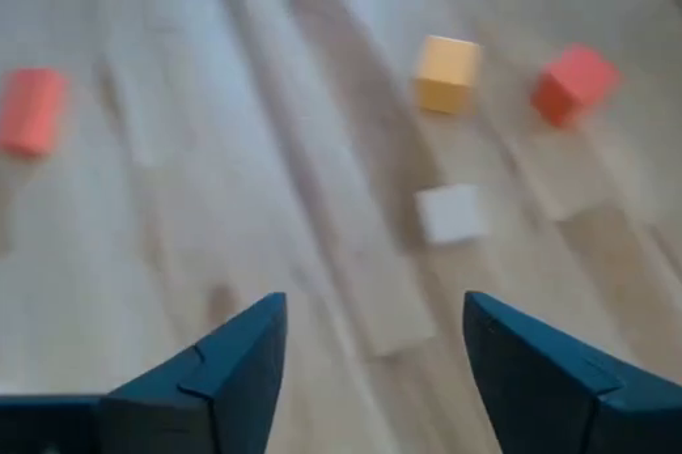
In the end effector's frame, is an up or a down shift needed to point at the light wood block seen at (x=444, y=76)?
Up.
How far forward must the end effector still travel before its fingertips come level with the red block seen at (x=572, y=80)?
About 15 centimetres.
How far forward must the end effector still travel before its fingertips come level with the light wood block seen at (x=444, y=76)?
About 16 centimetres.
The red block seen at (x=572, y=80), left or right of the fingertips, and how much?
12 centimetres to the right.
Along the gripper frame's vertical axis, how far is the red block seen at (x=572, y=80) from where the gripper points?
5 centimetres up.
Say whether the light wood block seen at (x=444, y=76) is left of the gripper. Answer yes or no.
No.
